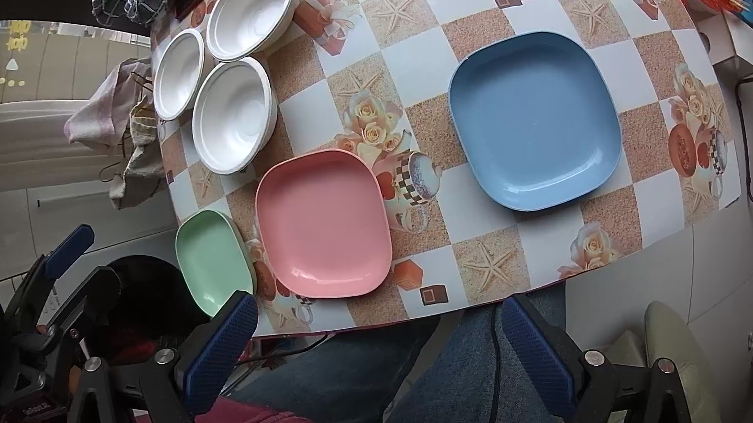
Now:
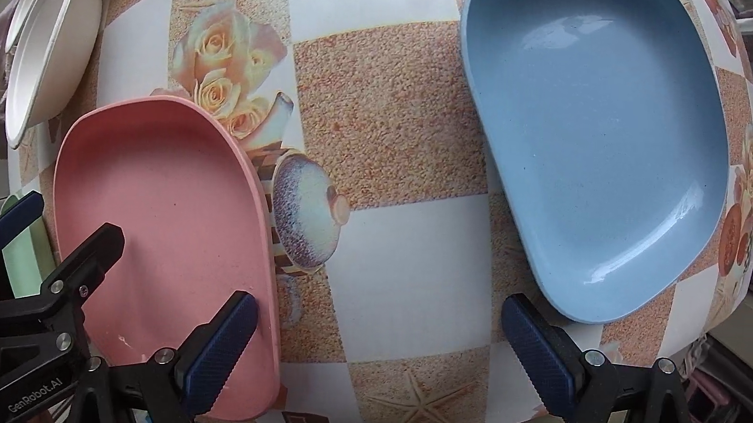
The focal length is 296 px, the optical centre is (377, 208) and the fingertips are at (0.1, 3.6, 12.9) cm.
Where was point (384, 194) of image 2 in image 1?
[454, 161]
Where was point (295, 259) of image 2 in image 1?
[422, 196]
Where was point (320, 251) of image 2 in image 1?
[433, 190]
